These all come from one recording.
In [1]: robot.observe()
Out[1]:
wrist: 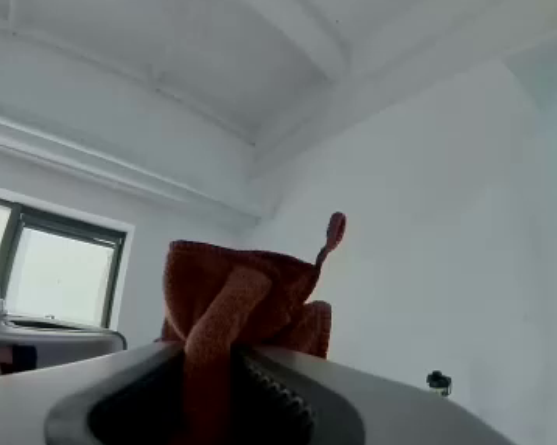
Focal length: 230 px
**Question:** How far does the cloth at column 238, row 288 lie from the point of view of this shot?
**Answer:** 0.11 m

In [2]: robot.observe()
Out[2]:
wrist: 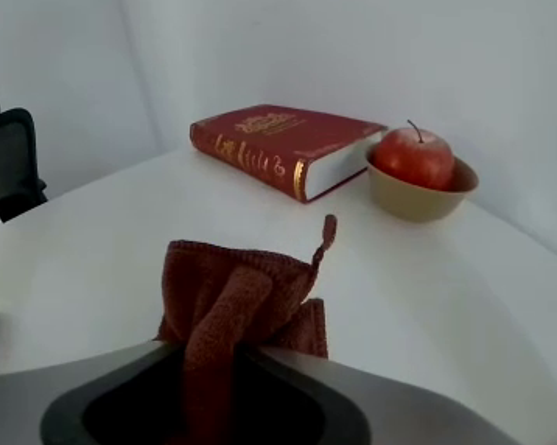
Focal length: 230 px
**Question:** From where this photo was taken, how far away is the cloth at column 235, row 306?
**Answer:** 0.09 m

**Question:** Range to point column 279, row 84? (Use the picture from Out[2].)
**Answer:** 0.42 m

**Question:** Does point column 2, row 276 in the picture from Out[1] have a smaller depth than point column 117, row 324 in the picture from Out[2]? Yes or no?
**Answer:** No

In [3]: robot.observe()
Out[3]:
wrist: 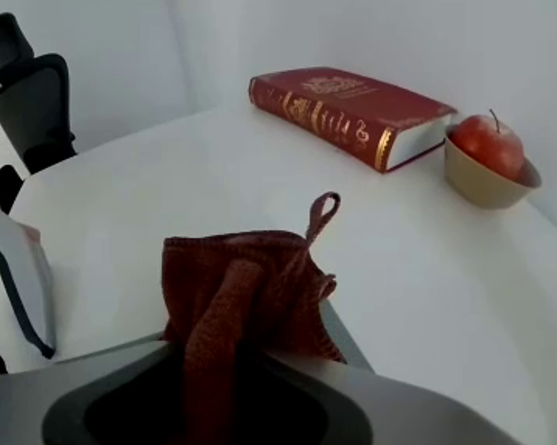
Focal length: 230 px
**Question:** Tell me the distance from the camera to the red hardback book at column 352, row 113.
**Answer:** 0.26 m

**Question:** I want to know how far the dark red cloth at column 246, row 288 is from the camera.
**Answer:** 0.10 m

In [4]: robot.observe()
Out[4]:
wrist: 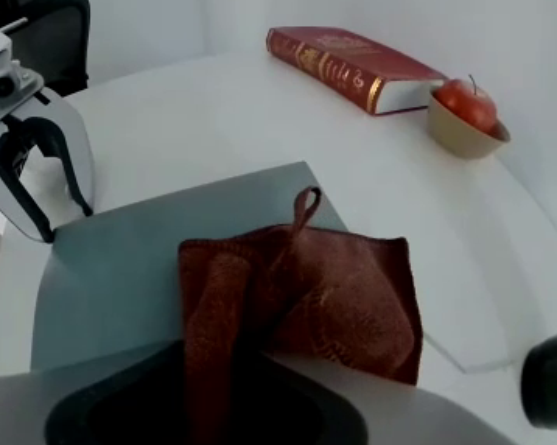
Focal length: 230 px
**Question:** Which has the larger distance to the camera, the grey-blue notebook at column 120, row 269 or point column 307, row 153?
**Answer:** Point column 307, row 153

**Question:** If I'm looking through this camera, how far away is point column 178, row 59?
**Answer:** 1.11 m

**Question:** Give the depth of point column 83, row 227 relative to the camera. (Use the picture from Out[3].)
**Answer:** 0.19 m

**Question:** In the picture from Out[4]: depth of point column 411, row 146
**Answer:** 0.27 m

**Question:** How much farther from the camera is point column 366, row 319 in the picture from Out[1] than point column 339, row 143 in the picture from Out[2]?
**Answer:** 1.08 m

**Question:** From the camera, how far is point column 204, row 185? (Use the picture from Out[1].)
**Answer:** 1.76 m

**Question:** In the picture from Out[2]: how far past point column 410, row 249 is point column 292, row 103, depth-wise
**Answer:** 0.21 m

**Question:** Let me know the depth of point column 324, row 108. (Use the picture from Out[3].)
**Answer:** 0.28 m

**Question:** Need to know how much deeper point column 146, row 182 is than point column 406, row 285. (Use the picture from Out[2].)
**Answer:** 0.15 m

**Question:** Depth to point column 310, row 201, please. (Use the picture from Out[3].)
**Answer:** 0.22 m

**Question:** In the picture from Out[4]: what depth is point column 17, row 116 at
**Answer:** 0.10 m

